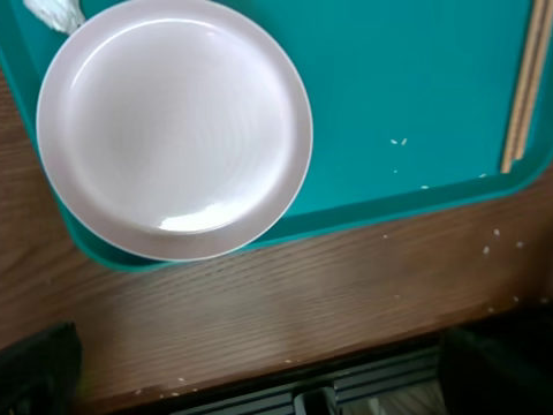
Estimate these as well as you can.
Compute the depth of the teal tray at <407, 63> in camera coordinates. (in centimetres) 28.3 cm
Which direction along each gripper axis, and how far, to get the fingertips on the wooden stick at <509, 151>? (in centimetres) Right 21.8 cm, down 2.6 cm, forward 24.4 cm
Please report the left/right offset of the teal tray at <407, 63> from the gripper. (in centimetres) Right 11.1 cm
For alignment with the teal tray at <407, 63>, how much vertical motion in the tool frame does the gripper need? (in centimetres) Up 4.6 cm
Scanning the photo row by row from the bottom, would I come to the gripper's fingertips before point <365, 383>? No
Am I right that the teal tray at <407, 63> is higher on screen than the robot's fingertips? Yes
